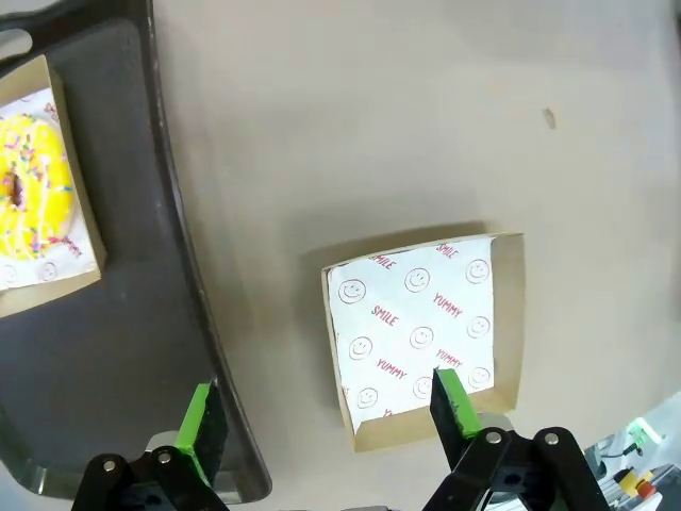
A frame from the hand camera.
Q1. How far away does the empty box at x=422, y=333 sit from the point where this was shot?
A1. 26.3 cm

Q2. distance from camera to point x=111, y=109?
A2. 20.3 cm

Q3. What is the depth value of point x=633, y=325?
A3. 30.9 cm

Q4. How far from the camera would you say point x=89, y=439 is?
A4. 26.0 cm

